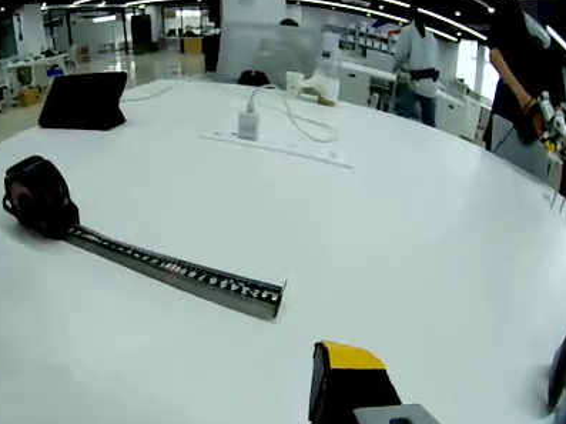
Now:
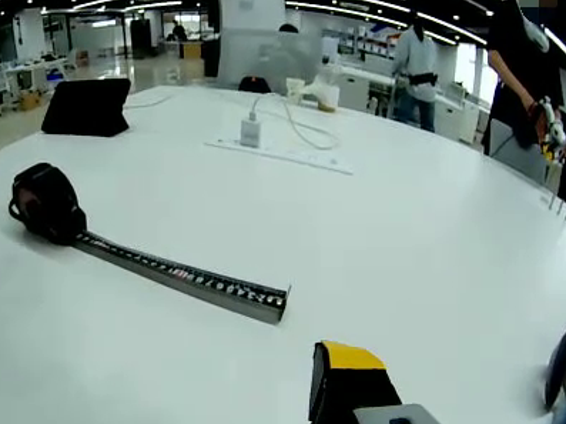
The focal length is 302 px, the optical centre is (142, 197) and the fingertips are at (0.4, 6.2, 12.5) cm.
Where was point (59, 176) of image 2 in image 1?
[50, 169]
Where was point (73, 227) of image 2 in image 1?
[65, 221]
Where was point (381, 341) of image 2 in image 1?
[381, 340]
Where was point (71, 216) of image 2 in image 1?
[64, 209]
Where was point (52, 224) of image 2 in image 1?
[42, 218]
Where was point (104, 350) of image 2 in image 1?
[95, 346]
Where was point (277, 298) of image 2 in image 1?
[272, 293]
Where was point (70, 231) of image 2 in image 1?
[62, 225]
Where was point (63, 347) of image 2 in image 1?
[53, 342]
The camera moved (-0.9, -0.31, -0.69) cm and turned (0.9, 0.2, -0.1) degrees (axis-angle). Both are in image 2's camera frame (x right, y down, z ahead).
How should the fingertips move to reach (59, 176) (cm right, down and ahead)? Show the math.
Same point in image 1: (50, 169)
Lens distortion: small
With the camera's turn undone = (50, 169) rotated by (-0.9, -0.2, 0.1) degrees = (49, 174)
Shift in x = 49 - 59 = -10 px
Pixels from centre = 49 - 142 = -93 px
Depth = (focal length × move right - pixels from centre × move ahead) / shift = (302 × (-0.9) - (-93) × (-0.69)) / (-10) = (-271.8 - 64.17) / (-10) = -335.97 / (-10) = 33.6 cm
Right of the camera ≈ -9.5 cm
Down from the camera ≈ -2.5 cm
Offset = (right, down, depth) - fingertips = (-9.5, -2.5, 33.6) - (0.4, 6.2, 12.5) = (-9.9, -8.7, 21.1) cm
Between the fingers? no
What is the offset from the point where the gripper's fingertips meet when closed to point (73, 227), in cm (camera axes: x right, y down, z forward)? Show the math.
Same point in image 1: (65, 221)
Lens distortion: small
With the camera's turn undone = (65, 221) rotated by (-0.9, -0.2, 0.1) degrees = (64, 226)
Shift in x = 64 - 73 = -9 px, too small to triangulate
Depth ≈ 33.7 cm
Right of the camera ≈ -7.9 cm
Down from the camera ≈ 3.4 cm
Offset = (right, down, depth) - fingertips = (-7.9, 3.4, 33.7) - (0.4, 6.2, 12.5) = (-8.3, -2.8, 21.2) cm
Between the fingers? no
